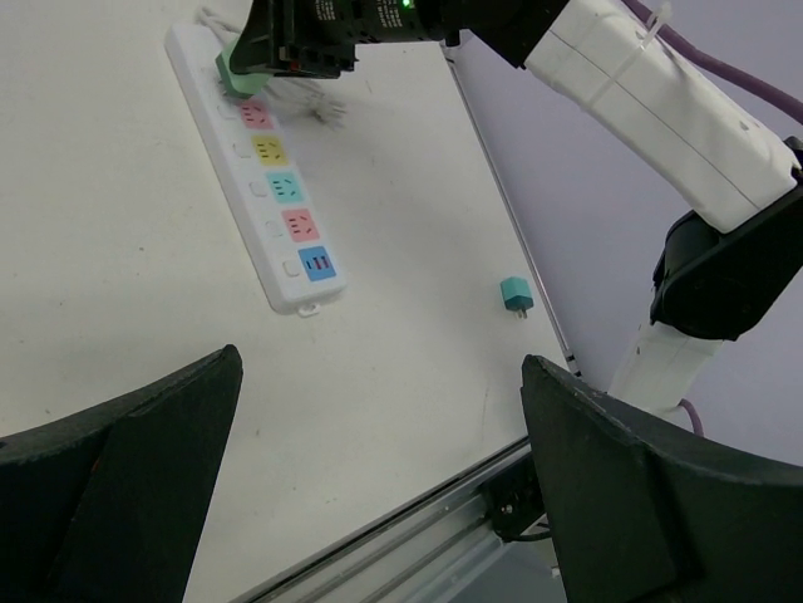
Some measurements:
A horizontal line sweeps down the photo from the top edge. Which of the white power strip @ (277, 219) or the teal two-pin plug @ (241, 87) does it touch first?
the teal two-pin plug
Should someone who says the teal two-pin plug @ (241, 87) appears left of the gripper in the wrist camera view be corrected?
no
Is the gripper's right side, from the camera's view, the side facing the white power strip @ (277, 219)?
no
